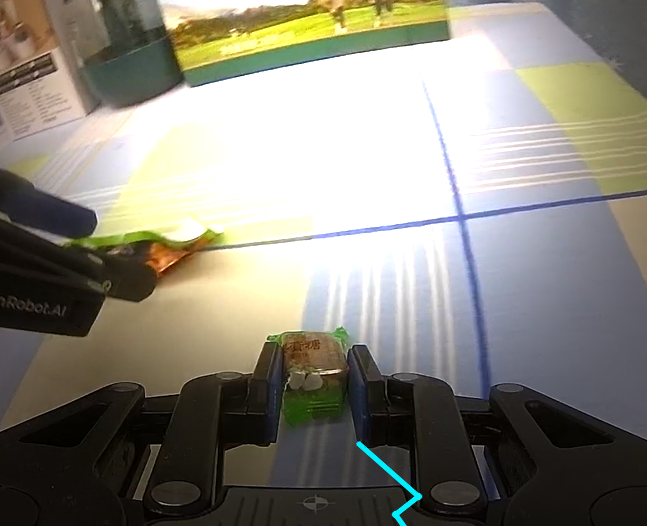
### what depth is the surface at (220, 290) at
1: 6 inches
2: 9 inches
2

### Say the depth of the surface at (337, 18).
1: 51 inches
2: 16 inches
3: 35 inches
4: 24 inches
2

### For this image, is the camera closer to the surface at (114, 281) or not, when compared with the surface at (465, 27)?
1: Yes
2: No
1

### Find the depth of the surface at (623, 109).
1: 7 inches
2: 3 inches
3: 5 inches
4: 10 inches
4

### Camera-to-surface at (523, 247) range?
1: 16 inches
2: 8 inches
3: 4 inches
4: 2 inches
2

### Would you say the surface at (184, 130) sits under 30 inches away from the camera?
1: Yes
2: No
1

